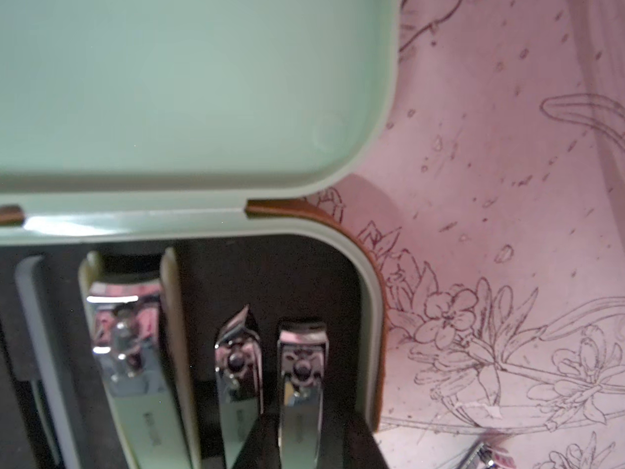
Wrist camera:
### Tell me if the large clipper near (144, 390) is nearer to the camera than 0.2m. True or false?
true

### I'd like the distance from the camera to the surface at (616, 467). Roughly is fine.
0.16m

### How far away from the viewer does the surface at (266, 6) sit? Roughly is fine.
0.07m

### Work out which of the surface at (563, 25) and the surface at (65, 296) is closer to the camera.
the surface at (65, 296)

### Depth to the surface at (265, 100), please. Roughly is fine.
0.07m

